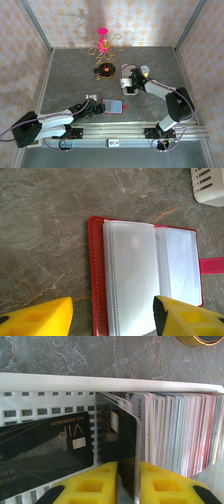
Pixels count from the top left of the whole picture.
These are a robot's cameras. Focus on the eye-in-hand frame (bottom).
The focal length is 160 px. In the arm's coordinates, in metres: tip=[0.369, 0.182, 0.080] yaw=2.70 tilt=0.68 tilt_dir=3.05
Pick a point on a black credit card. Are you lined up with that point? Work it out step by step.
Black credit card: at (122, 435)
Going straight down, the gripper lands at: (106, 451)
Error right in the picture ≈ -0.006 m, after correcting for the viewing angle (in raw pixels, the point is right of the landing spot)
Error up in the picture ≈ 0.024 m
Picture right, in the arm's axes = (cos(yaw), sin(yaw)) = (cos(2.70), sin(2.70)) = (-0.904, 0.427)
Picture up, in the arm's axes = (-sin(yaw), cos(yaw)) = (-0.427, -0.904)
Move = error right × picture right + error up × picture up = -0.006 × (-0.904, 0.427) + 0.024 × (-0.427, -0.904) = (-0.005, -0.024) m
Target = tip + move = (0.369, 0.182) + (-0.005, -0.024) = (0.364, 0.158) m
Length of the move = √((-0.005)² + (-0.024)²) = 0.025 m
Lined up (within 0.02 m)? 0.025 ≥ 0.02, so no
